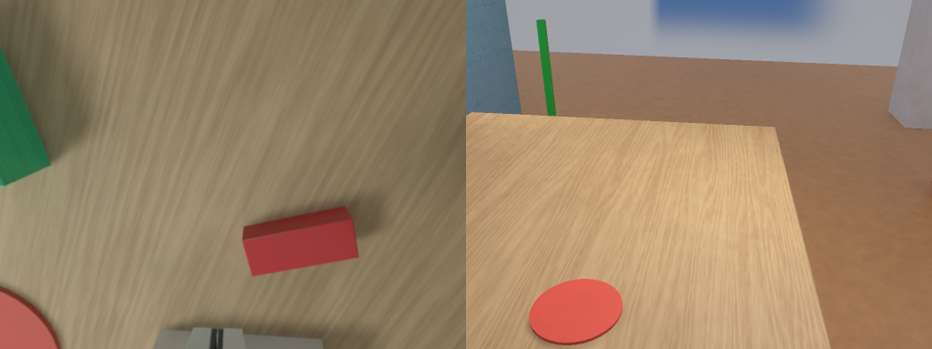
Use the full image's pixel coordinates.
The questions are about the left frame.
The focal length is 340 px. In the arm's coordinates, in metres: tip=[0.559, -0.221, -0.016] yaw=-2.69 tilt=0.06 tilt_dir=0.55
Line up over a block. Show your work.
Block: at (301, 242)
Going straight down, the gripper lands at: (235, 238)
Offset right in the image ≈ 0.034 m
Offset up in the image ≈ 0.009 m
Image right, in the arm's axes = (cos(yaw), sin(yaw)) = (cos(-2.69), sin(-2.69)) = (-0.900, -0.436)
Image up, in the arm's axes = (-sin(yaw), cos(yaw)) = (0.436, -0.900)
Move = offset right · image right + offset up · image up = 0.034 · (-0.900, -0.436) + 0.009 · (0.436, -0.900) = (-0.027, -0.023) m
Goal = tip + move = (0.559, -0.221) + (-0.027, -0.023) = (0.532, -0.244) m
Distance to move = √((-0.027)² + (-0.023)²) = 0.035 m
Lined up before moving (within 0.02 m)? 0.035 ≥ 0.02, so no
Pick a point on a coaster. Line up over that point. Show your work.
Coaster: at (8, 344)
Going straight down, the gripper lands at: (235, 238)
Offset right in the image ≈ -0.154 m
Offset up in the image ≈ -0.089 m
Image right, in the arm's axes = (cos(yaw), sin(yaw)) = (cos(-2.69), sin(-2.69)) = (-0.900, -0.436)
Image up, in the arm's axes = (-sin(yaw), cos(yaw)) = (0.436, -0.900)
Move = offset right · image right + offset up · image up = -0.154 · (-0.900, -0.436) + (-0.089) · (0.436, -0.900) = (0.100, 0.147) m
Goal = tip + move = (0.559, -0.221) + (0.100, 0.147) = (0.659, -0.074) m
Distance to move = √(0.100² + 0.147²) = 0.178 m
Lined up before moving (within 0.02 m)? 0.178 ≥ 0.02, so no
